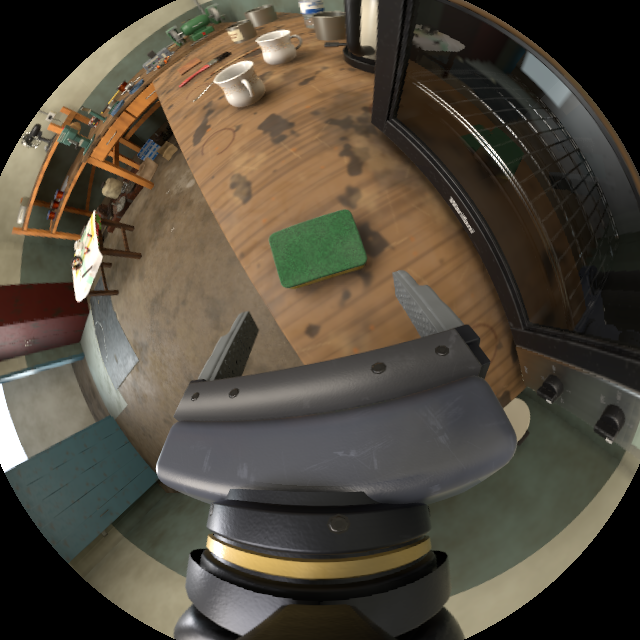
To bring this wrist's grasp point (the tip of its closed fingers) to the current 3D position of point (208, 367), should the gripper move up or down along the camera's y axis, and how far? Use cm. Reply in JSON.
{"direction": "down", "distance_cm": 4.0}

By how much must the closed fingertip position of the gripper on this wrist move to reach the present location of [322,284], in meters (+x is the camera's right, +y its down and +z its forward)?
(0.002, -0.029, 0.090)

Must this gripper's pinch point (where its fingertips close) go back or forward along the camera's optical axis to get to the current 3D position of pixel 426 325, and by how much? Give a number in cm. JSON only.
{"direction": "back", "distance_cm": 6.1}

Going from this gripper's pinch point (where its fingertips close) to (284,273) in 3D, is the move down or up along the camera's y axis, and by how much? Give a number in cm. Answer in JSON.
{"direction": "up", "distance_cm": 3.6}

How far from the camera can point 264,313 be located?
1.181 metres

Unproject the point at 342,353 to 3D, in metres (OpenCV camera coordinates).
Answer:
(0.027, 0.040, 0.251)

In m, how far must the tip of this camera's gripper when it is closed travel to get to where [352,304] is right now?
0.095

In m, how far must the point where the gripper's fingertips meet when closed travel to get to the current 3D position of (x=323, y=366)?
0.092

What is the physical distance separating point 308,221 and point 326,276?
0.207ft

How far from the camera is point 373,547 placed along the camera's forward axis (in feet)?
0.067

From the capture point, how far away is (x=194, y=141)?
0.246 m

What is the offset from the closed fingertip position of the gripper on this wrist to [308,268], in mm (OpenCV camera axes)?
(-12, -40, 58)

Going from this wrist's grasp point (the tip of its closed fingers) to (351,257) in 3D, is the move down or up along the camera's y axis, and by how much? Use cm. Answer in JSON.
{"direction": "up", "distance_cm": 5.1}

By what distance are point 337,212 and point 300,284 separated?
0.087 meters

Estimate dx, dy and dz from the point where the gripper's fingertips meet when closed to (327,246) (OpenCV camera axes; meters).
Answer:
(0.007, -0.063, 0.053)

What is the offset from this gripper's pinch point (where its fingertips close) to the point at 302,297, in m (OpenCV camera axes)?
(-0.021, -0.014, 0.094)

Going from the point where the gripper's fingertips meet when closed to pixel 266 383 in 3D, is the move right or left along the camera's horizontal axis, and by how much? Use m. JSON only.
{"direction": "left", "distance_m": 0.019}

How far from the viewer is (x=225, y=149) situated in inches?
9.48

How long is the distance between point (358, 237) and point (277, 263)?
3.52 inches

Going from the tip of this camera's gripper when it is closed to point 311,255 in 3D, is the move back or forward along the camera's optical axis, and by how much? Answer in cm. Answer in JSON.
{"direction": "forward", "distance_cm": 5.6}
